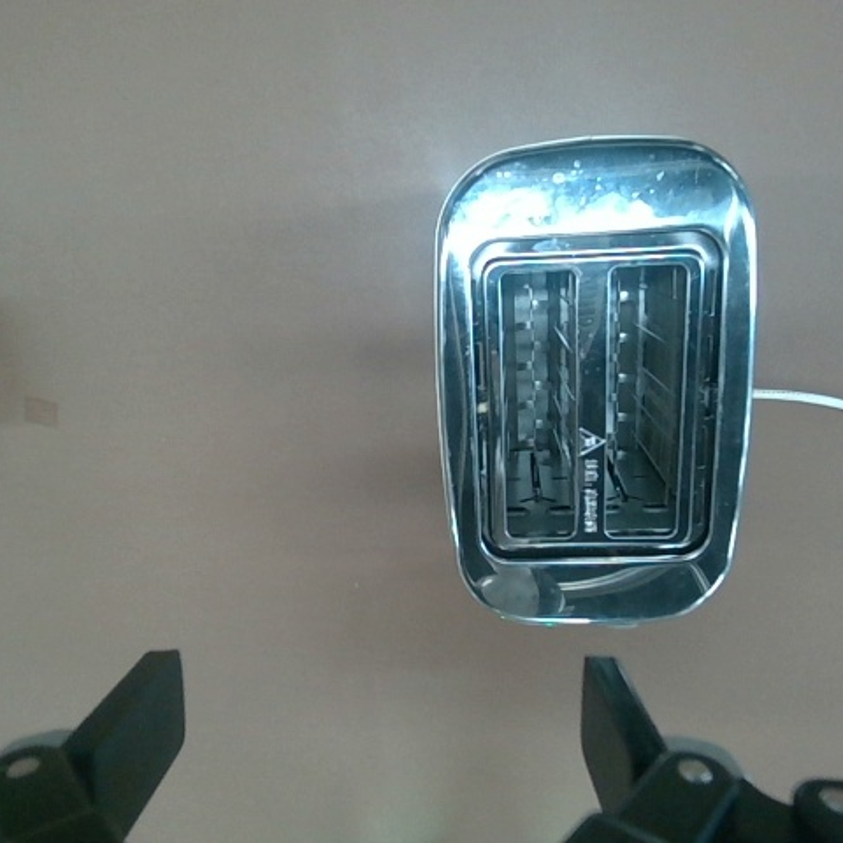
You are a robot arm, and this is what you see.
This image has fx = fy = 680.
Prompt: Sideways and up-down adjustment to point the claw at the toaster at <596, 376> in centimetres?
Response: 9.3 cm to the right, 6.3 cm up

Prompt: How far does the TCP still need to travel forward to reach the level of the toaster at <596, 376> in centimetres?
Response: 18.3 cm

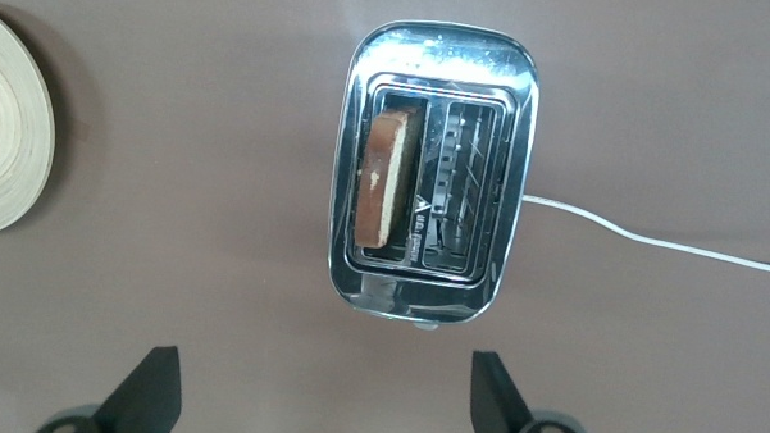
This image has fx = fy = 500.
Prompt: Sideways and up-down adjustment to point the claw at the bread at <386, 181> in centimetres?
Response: 2.9 cm to the right, 3.8 cm up

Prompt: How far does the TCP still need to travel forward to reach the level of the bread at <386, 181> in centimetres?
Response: 19.5 cm

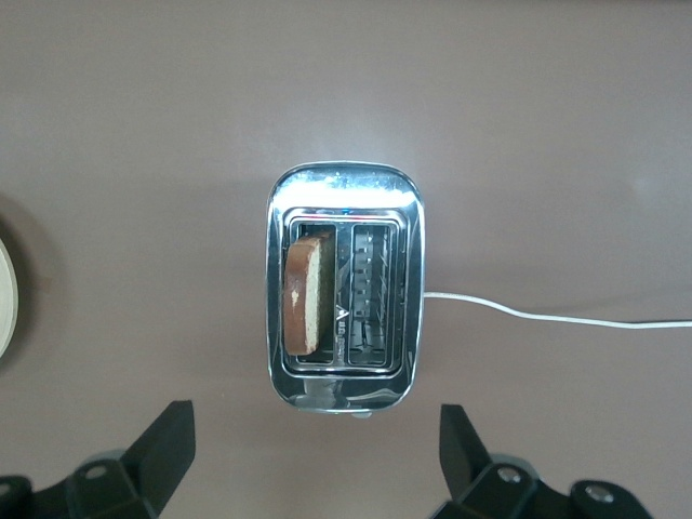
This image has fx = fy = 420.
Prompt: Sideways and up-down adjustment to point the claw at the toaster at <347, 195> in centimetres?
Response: 1.2 cm to the right, 9.4 cm up

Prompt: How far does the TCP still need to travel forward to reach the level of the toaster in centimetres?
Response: 24.1 cm

